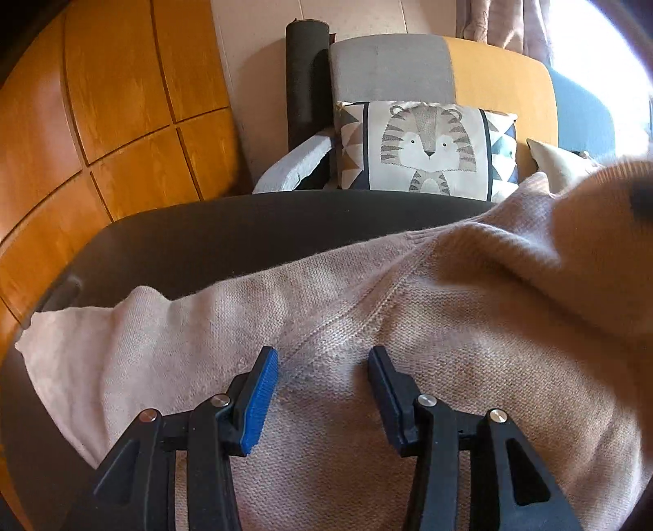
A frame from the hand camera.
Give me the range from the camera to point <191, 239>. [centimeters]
27.3 centimetres.
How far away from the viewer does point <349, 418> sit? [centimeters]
9.8 centimetres.
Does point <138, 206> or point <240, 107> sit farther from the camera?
Point <240, 107>.
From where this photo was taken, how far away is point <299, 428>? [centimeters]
9.8 centimetres.
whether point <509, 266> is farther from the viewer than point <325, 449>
Yes.
